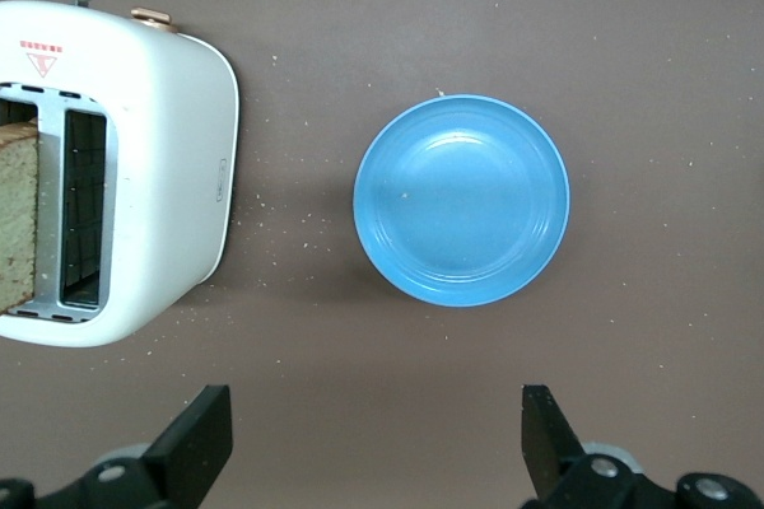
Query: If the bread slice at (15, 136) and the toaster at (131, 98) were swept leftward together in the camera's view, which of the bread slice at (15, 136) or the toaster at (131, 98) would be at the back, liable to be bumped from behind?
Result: the toaster
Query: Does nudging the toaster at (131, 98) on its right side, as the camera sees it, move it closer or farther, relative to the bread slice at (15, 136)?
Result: closer
